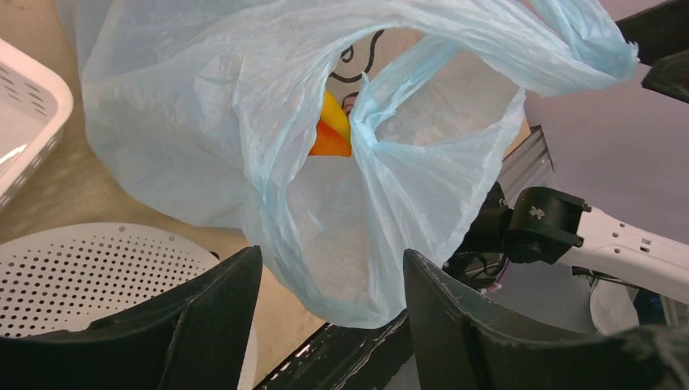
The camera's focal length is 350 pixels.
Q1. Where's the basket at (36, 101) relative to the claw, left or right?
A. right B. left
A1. B

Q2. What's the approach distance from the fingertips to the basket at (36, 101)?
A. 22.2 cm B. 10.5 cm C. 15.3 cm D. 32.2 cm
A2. B

